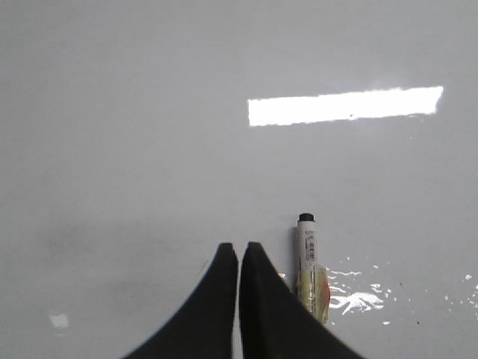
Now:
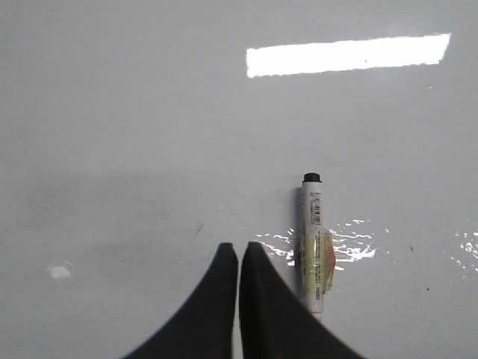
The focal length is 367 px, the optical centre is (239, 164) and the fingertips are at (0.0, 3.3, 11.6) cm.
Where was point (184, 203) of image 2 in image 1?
[190, 242]
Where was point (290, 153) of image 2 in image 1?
[287, 196]
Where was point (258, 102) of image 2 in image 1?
[258, 149]
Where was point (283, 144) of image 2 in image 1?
[280, 188]
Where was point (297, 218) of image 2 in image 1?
[294, 254]
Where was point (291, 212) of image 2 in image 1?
[288, 249]
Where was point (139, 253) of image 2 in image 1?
[147, 289]
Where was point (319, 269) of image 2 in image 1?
[315, 302]
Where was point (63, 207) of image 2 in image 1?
[79, 246]
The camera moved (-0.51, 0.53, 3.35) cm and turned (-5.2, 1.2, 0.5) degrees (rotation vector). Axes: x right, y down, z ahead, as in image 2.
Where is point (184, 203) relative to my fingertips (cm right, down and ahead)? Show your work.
Match in image 1: (190, 242)
Lens distortion: small
Corrected for the turn = (190, 242) rotated by (5.2, -1.2, -0.5) degrees = (183, 208)
Disparity in y = 208 - 203 = 5 px, too small to triangulate
Depth by eye ≈ 31.5 cm
Right of the camera = (x - centre x) × depth / focal length = (184 - 239) × 31.5 / 367 = -4.7 cm
Down from the camera = (y - centre y) × depth / focal length = (203 - 164) × 31.5 / 367 = 3.3 cm
Offset = (right, down, depth) - fingertips = (-4.7, 3.3, 31.5) - (0.0, 3.3, 11.6) = (-4.7, 0.0, 19.9) cm
Is that point where the fingertips would close? no
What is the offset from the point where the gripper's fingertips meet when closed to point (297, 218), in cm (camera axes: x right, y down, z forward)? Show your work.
Match in image 1: (294, 254)
Lens distortion: small, but the parallax is too slight for a reliable depth
Depth by eye ≈ 31.6 cm
Right of the camera = (x - centre x) × depth / focal length = (297 - 239) × 31.6 / 367 = 5.0 cm
Down from the camera = (y - centre y) × depth / focal length = (218 - 164) × 31.6 / 367 = 4.6 cm
Offset = (right, down, depth) - fingertips = (5.0, 4.6, 31.6) - (0.0, 3.3, 11.6) = (5.0, 1.3, 20.0) cm
Is that point where the fingertips would close? no
